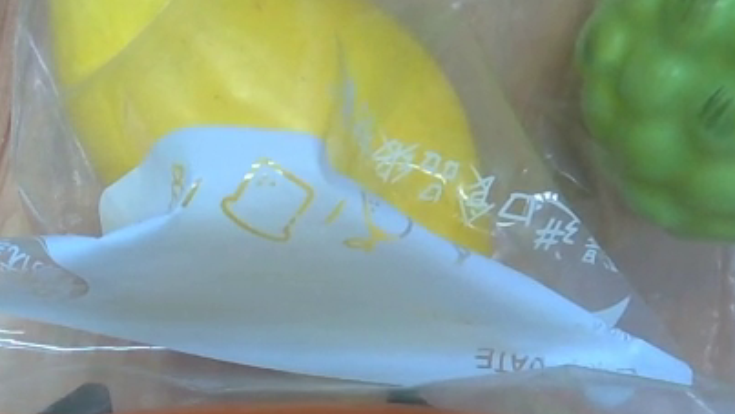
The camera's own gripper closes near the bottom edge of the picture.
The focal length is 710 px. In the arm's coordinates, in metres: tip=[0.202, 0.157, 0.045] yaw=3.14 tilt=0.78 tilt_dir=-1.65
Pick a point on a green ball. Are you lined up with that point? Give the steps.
Green ball: pixel (721, 48)
Spot straight below the gripper: (240, 376)
Offset right in the image ≈ 0.080 m
Offset up in the image ≈ 0.067 m
Image right, in the arm's axes = (cos(yaw), sin(yaw)) = (cos(3.14), sin(3.14)) = (-1.000, 0.002)
Image up, in the arm's axes = (-sin(yaw), cos(yaw)) = (-0.002, -1.000)
Move = offset right × image right + offset up × image up = 0.080 × (-1.000, 0.002) + 0.067 × (-0.002, -1.000) = (-0.080, -0.067) m
New position = tip + move = (0.202, 0.157) + (-0.080, -0.067) = (0.122, 0.090) m
Distance to move = √((-0.080)² + (-0.067)²) = 0.104 m
Lined up (within 0.02 m)? 0.104 ≥ 0.02, so no
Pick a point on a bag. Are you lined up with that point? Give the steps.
Bag: pixel (351, 230)
Spot straight below the gripper: (240, 376)
Offset right in the image ≈ 0.015 m
Offset up in the image ≈ 0.036 m
Image right, in the arm's axes = (cos(yaw), sin(yaw)) = (cos(3.14), sin(3.14)) = (-1.000, 0.002)
Image up, in the arm's axes = (-sin(yaw), cos(yaw)) = (-0.002, -1.000)
Move = offset right × image right + offset up × image up = 0.015 × (-1.000, 0.002) + 0.036 × (-0.002, -1.000) = (-0.015, -0.036) m
New position = tip + move = (0.202, 0.157) + (-0.015, -0.036) = (0.187, 0.121) m
Distance to move = √((-0.015)² + (-0.036)²) = 0.039 m
Lined up (within 0.02 m)? 0.039 ≥ 0.02, so no
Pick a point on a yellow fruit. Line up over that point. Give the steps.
Yellow fruit: pixel (197, 17)
Spot straight below the gripper: (240, 376)
Offset right in the image ≈ -0.008 m
Offset up in the image ≈ 0.072 m
Image right, in the arm's axes = (cos(yaw), sin(yaw)) = (cos(3.14), sin(3.14)) = (-1.000, 0.002)
Image up, in the arm's axes = (-sin(yaw), cos(yaw)) = (-0.002, -1.000)
Move = offset right × image right + offset up × image up = -0.008 × (-1.000, 0.002) + 0.072 × (-0.002, -1.000) = (0.008, -0.072) m
New position = tip + move = (0.202, 0.157) + (0.008, -0.072) = (0.210, 0.085) m
Distance to move = √(0.008² + (-0.072)²) = 0.072 m
Already lined up (within 0.02 m)? 0.072 ≥ 0.02, so no
